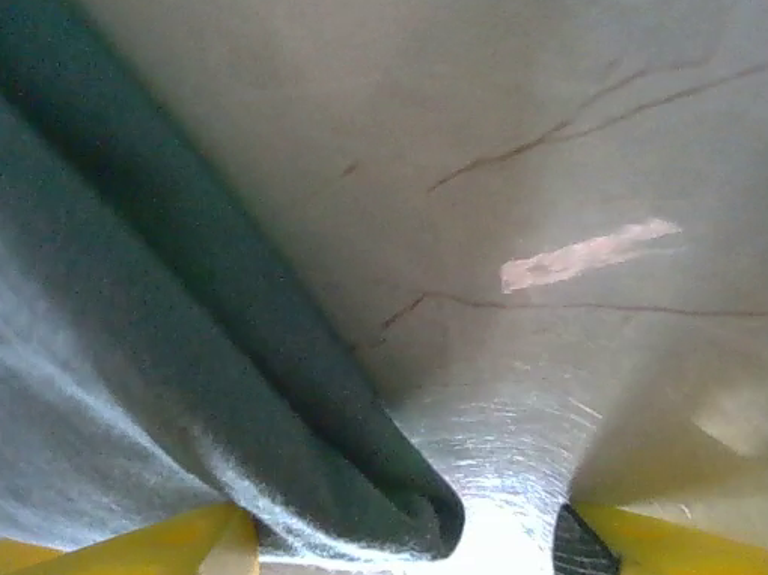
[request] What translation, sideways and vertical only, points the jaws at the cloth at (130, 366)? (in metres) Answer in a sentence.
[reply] Along its own axes, the gripper should go toward the cloth by 0.031 meters left and 0.038 meters up.
